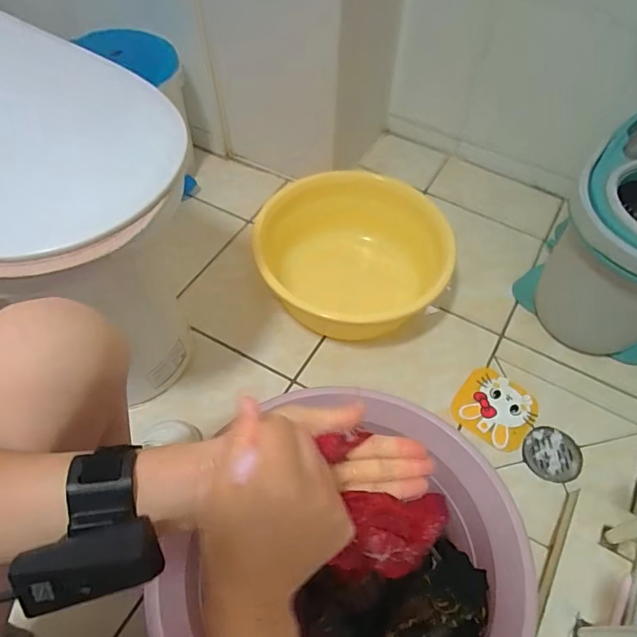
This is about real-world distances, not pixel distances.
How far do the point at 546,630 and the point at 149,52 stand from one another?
129.3 centimetres

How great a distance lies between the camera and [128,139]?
67.0 cm

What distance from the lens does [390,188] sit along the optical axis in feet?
3.230

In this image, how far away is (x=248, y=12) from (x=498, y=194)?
726 millimetres

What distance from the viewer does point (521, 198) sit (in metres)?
1.243

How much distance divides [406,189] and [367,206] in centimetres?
8.4

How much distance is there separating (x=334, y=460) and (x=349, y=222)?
2.550 ft

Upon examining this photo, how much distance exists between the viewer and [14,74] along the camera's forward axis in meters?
0.679

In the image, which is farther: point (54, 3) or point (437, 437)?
point (54, 3)

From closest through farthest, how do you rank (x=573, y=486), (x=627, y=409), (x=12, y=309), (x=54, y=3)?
(x=12, y=309) < (x=573, y=486) < (x=627, y=409) < (x=54, y=3)

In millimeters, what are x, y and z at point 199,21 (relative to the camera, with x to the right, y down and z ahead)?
(-264, -655, 1161)

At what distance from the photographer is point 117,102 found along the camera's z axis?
2.156ft

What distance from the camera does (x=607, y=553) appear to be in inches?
26.52

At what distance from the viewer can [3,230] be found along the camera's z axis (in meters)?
0.740

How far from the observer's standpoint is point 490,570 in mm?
569

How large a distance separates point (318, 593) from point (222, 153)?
1.107 meters

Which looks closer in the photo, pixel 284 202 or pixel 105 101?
pixel 105 101

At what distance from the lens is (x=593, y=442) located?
2.732 ft

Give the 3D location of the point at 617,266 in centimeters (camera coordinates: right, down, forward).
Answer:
(47.9, -7.8, 75.0)

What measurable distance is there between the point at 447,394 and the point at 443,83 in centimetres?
83.2

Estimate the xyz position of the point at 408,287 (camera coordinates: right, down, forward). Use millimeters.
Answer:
(196, -59, 1017)

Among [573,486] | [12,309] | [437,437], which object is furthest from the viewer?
[573,486]

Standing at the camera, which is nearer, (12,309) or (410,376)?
(12,309)
